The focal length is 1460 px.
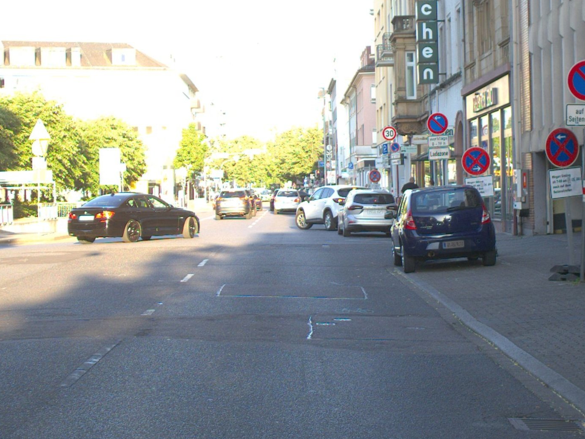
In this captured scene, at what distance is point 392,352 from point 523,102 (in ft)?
86.3

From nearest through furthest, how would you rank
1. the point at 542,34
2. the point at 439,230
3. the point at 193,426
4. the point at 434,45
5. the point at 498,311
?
the point at 193,426, the point at 498,311, the point at 439,230, the point at 542,34, the point at 434,45

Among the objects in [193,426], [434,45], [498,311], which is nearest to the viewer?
[193,426]

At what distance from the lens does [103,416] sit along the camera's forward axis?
989 centimetres

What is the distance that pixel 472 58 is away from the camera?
5172 centimetres

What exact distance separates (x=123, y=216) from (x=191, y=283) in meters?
18.9

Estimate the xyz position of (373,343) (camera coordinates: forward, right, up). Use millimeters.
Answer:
(14714, 822, -1246)

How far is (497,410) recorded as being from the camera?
1041 centimetres

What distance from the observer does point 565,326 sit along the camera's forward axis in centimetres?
1592

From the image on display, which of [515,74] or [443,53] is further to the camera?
[443,53]

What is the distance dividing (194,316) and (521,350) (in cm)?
476

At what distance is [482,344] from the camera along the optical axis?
15000mm

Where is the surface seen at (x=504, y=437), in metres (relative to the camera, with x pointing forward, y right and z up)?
(9.27, 1.35, -1.37)

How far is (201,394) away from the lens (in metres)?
10.8

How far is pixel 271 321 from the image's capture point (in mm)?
16895

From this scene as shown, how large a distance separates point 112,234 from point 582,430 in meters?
33.3

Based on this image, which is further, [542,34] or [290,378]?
[542,34]

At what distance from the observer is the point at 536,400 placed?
11.0m

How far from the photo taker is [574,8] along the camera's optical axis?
31.6 metres

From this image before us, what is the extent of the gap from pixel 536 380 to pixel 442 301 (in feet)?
27.1

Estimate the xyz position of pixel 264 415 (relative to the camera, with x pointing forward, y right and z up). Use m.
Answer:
(10.03, -0.19, -1.34)

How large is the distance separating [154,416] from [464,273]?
1587cm

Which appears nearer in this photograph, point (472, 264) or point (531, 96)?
point (472, 264)
